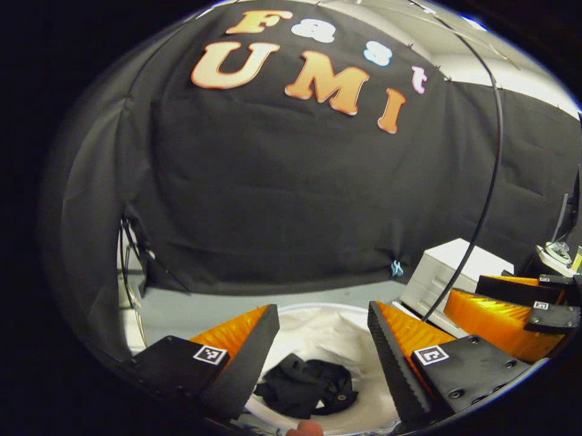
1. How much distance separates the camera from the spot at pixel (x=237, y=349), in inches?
Somewhere near 3.1 in.
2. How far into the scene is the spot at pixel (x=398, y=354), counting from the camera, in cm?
Approximately 6.2 cm.
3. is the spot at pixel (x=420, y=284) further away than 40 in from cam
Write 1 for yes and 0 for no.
0
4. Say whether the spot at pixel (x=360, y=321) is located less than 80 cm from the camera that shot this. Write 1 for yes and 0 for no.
1
